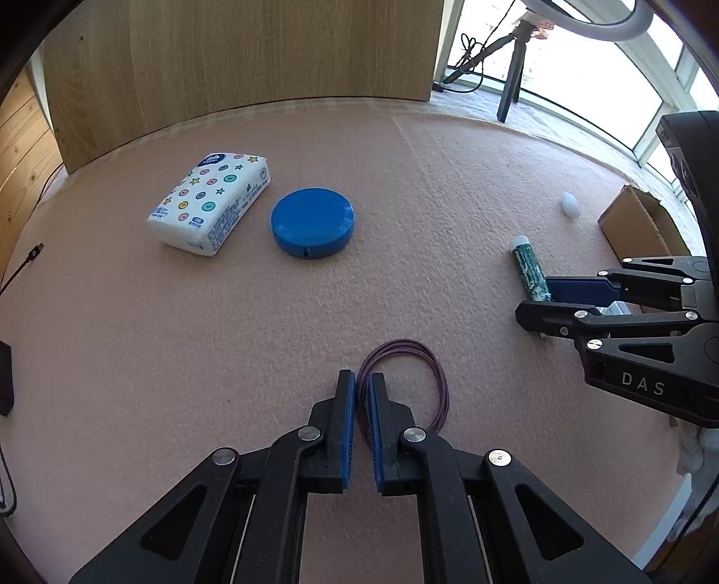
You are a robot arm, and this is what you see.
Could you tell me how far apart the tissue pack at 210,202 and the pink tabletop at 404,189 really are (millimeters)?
135
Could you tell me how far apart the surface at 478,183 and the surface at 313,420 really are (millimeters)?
223
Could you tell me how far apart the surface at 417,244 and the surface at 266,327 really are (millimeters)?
103
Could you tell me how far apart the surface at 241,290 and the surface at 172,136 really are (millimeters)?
253
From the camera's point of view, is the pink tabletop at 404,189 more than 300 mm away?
No
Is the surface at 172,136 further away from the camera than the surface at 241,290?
Yes
